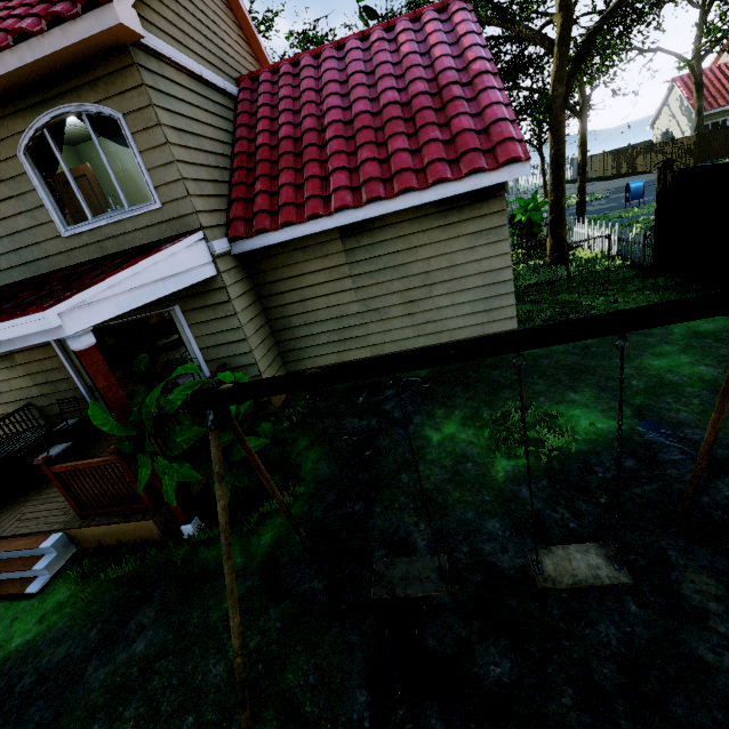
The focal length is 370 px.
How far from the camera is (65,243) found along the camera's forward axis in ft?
21.0

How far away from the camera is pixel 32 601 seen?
443 cm

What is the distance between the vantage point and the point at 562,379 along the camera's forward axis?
19.3ft

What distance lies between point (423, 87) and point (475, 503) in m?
7.13

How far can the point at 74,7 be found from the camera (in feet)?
15.6

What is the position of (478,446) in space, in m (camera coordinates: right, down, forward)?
(1.54, 1.11, 4.96)

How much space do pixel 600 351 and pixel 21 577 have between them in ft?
30.4

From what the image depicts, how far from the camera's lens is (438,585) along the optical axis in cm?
264

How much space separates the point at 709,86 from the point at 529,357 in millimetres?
42362

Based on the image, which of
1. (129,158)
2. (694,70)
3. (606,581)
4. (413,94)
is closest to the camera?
(606,581)

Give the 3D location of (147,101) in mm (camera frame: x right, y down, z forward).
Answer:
(-3160, -3845, 5342)

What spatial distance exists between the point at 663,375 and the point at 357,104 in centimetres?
701

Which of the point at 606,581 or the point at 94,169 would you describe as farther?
the point at 94,169

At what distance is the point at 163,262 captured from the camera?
5.04 meters

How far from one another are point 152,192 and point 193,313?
6.65ft

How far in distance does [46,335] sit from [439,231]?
587 cm

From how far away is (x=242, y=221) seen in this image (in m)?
6.70

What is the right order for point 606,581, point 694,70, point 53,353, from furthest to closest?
point 694,70 → point 53,353 → point 606,581

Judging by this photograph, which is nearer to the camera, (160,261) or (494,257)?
(160,261)

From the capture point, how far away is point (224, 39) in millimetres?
8253

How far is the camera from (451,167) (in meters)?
5.97

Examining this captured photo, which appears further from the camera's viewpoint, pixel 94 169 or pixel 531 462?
pixel 94 169

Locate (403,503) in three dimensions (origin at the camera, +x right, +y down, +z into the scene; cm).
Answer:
(47, 166, 437)
